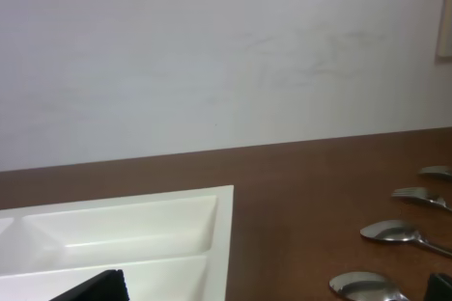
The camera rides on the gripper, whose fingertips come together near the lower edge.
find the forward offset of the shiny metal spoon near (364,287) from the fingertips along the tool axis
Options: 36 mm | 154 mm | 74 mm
154 mm

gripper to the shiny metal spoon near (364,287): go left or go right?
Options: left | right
right

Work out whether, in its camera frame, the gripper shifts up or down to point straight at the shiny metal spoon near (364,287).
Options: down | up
down

